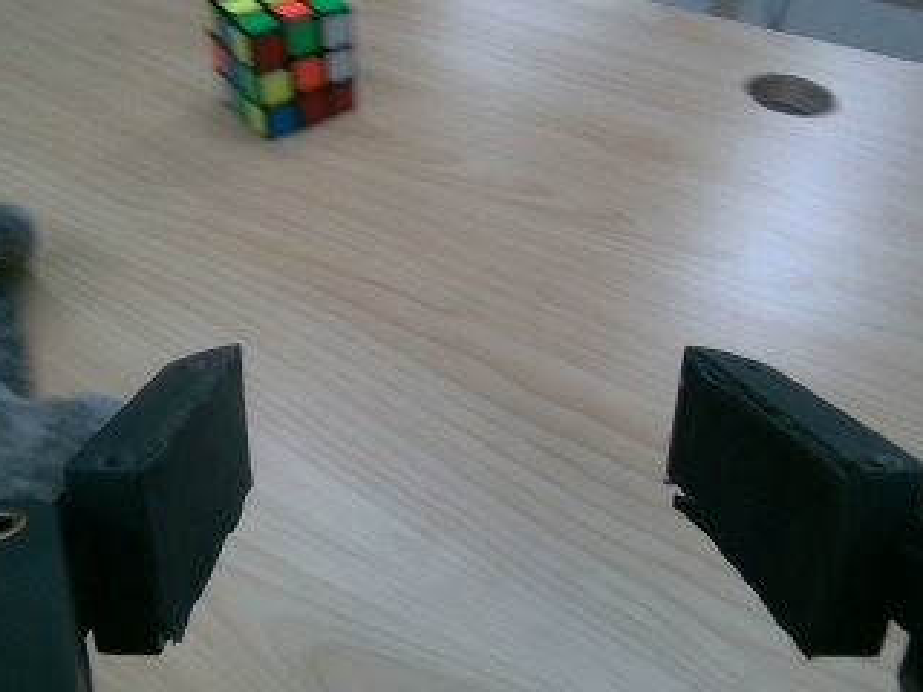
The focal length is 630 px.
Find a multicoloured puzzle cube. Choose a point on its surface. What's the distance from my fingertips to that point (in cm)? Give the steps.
Where the fingertips would meet: at (457, 394), depth ≈ 11.2 cm
Multicoloured puzzle cube: at (281, 38), depth ≈ 29.3 cm
Forward = object depth - fingertip depth = 29.3 - 11.2 = 18.1 cm
Right of the fingertips ≈ -6.8 cm
Down from the fingertips ≈ -15.4 cm
Straight-line distance = √(forward² + right² + down²) = √(18.1² + (-6.8)² + (-15.4)²) = 24.7 cm
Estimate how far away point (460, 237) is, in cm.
27.7
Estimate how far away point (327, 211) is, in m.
0.288
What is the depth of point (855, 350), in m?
0.238
